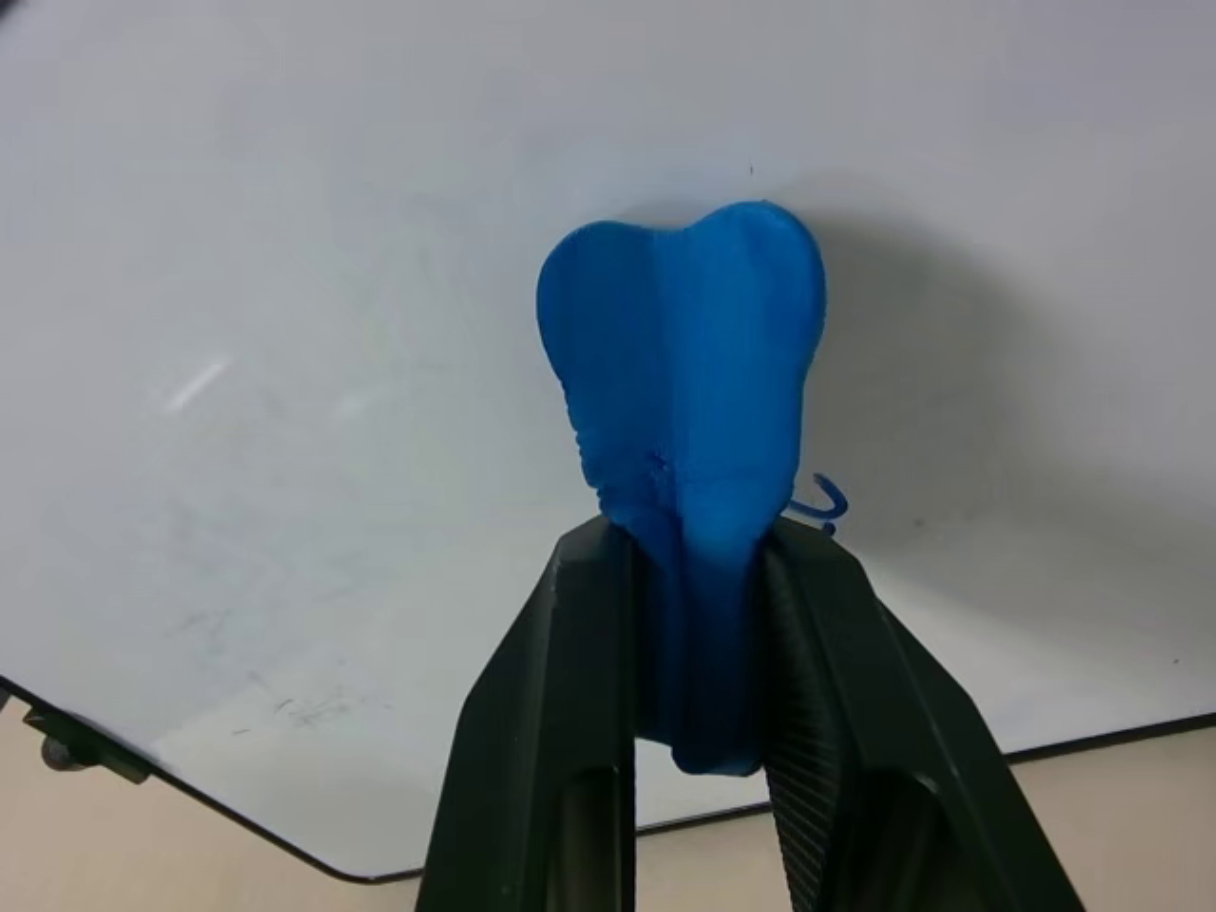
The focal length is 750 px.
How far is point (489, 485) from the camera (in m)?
0.121
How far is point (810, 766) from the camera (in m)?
0.067
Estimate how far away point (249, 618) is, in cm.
15.1
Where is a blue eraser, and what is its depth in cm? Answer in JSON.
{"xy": [681, 333], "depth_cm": 8.6}
